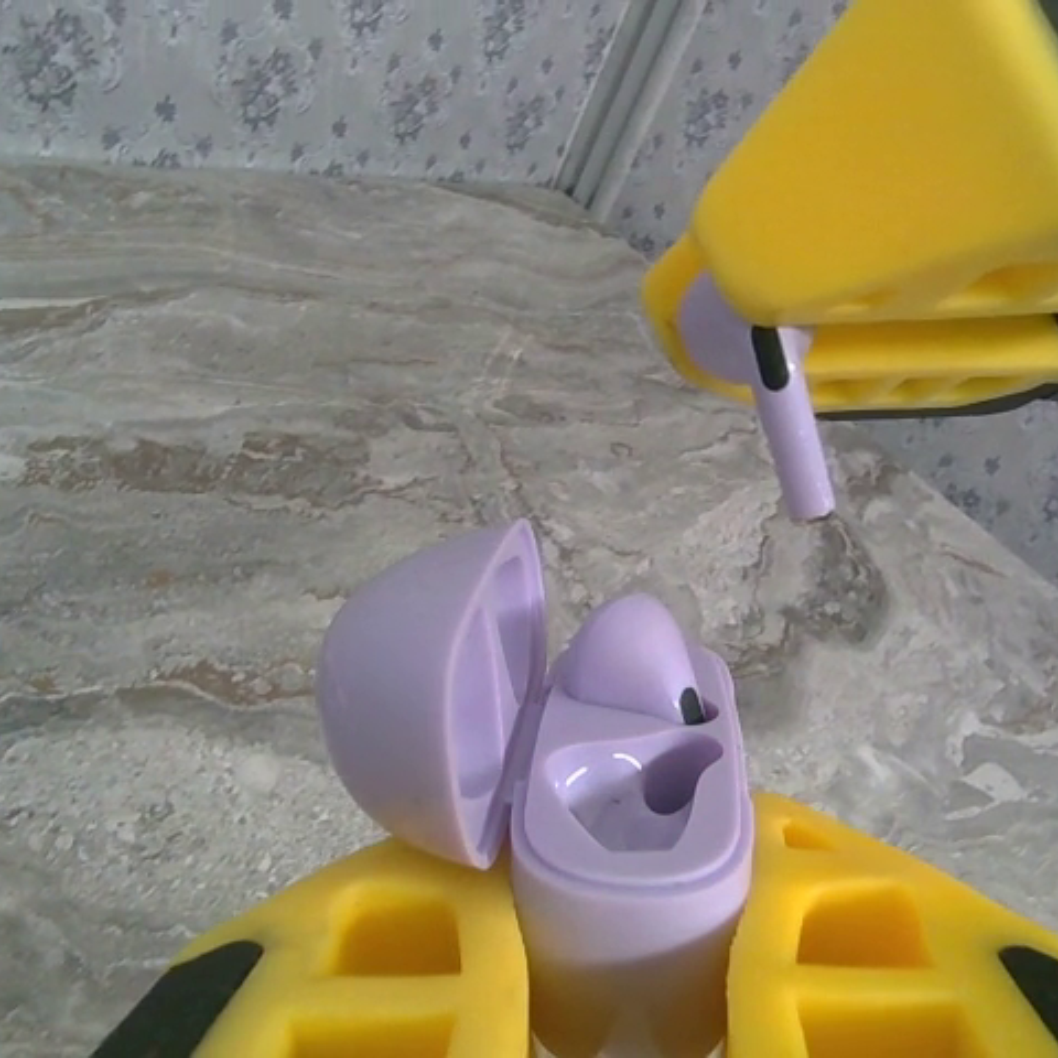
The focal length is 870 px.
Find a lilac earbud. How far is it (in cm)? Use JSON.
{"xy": [761, 358], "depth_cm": 9.7}
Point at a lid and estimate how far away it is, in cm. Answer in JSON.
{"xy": [433, 662], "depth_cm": 6.6}
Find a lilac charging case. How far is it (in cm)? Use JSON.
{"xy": [598, 759], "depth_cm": 7.8}
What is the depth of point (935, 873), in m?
0.07
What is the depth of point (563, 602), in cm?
34.3
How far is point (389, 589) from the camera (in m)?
0.07
